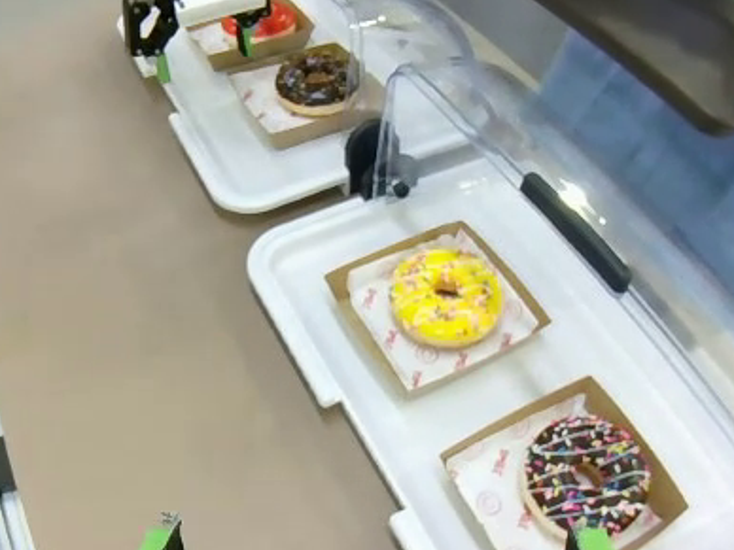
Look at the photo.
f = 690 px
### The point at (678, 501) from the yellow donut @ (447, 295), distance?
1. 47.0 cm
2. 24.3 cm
2.

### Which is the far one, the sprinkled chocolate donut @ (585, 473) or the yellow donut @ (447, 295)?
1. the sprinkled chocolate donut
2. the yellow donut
2.

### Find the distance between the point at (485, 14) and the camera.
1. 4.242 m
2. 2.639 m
2.

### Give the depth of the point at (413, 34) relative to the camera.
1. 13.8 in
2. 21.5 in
2.

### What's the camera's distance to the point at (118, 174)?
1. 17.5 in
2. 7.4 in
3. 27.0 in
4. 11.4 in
3.

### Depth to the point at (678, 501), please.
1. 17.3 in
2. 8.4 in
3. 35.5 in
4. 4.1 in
1.

